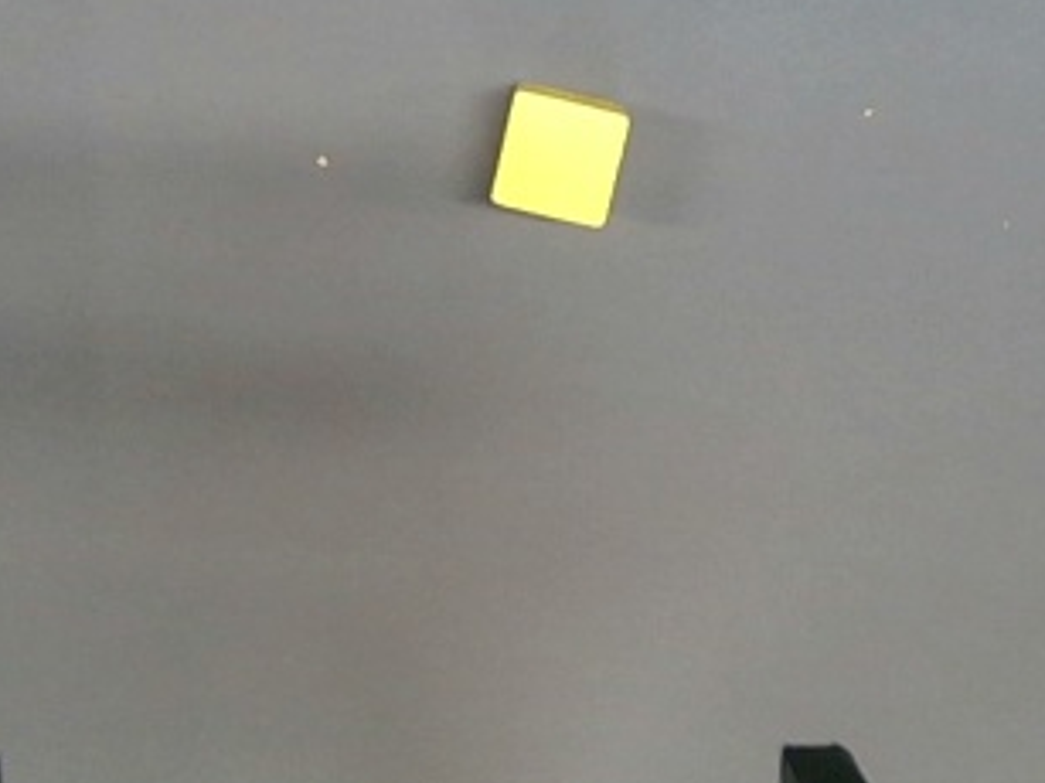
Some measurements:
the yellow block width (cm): 4.8
